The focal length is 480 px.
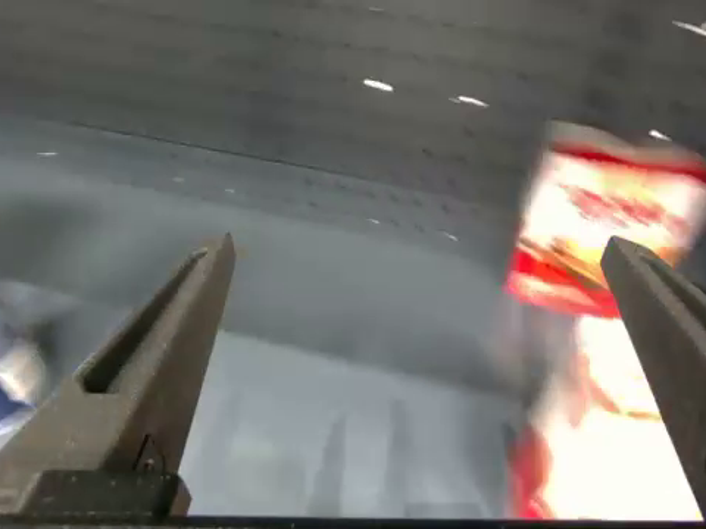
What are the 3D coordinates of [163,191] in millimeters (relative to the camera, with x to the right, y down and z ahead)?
(-195, -76, 515)

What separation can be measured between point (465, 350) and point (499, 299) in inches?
2.79

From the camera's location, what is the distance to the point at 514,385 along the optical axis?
14.30 inches

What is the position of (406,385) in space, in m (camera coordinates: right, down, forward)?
(0.041, 0.091, 0.358)

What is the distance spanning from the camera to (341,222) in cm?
49.5

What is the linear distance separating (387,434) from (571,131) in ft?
0.97

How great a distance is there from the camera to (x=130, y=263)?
1.465 ft

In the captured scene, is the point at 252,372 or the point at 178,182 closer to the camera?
the point at 252,372

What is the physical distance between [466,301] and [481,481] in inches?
6.35

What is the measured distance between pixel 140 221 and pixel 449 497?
378 mm

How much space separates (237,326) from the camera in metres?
0.40

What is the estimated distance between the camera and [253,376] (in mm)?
360

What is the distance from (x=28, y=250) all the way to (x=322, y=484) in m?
0.35

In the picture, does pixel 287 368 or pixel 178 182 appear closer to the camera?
pixel 287 368

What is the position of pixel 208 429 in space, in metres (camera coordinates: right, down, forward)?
(-0.096, 0.110, 0.329)

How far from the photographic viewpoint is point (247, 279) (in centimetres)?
43.9

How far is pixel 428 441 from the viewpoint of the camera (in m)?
0.33

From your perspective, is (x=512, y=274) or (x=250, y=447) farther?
(x=512, y=274)

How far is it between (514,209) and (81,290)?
39.6cm

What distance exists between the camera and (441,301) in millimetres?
424

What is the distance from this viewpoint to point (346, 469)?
0.31 m
